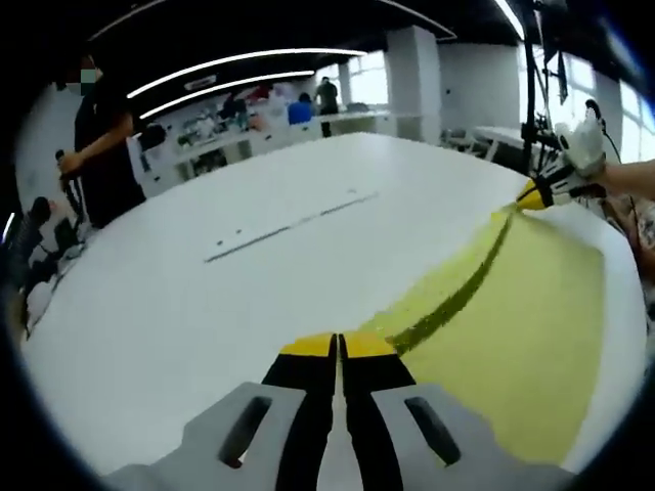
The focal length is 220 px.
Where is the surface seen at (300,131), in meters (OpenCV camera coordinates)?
(-0.383, -1.146, 2.056)

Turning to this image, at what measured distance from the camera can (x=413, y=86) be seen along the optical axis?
3029mm

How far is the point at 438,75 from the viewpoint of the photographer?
9.653 feet

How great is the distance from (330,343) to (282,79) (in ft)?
21.341

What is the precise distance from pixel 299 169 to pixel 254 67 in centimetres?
614.7

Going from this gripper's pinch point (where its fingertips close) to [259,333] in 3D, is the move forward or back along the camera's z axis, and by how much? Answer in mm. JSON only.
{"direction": "forward", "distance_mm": 36}

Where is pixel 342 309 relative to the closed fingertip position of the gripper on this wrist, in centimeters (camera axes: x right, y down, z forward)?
(0.7, 0.8, 5.3)

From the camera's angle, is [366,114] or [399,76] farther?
[399,76]

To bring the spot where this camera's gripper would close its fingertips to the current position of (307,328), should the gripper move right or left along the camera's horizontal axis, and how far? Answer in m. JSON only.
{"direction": "left", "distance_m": 0.021}

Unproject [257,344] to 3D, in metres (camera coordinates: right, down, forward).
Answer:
(-0.064, 0.083, 0.153)

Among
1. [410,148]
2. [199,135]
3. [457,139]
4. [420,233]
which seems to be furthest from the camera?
[199,135]

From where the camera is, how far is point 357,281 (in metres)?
0.202

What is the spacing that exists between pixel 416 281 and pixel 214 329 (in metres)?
0.192

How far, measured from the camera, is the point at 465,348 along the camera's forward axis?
4.91 inches

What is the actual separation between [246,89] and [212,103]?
0.983 meters

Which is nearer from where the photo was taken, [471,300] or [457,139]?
[471,300]

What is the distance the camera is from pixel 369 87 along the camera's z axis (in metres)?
4.224

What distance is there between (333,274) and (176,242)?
283 mm

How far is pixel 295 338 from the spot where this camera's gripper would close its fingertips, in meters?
0.052

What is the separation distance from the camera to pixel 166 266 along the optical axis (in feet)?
0.803

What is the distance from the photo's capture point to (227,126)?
14.946ft

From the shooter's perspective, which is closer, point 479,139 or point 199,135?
point 479,139

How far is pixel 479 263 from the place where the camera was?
190mm

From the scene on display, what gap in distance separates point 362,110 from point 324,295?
415.2cm

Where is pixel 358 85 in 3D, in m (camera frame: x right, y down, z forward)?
(0.550, -3.916, 4.448)

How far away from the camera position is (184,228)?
333mm

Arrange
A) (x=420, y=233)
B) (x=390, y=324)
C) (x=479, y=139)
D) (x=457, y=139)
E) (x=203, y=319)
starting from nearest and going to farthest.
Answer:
(x=390, y=324) → (x=203, y=319) → (x=420, y=233) → (x=479, y=139) → (x=457, y=139)
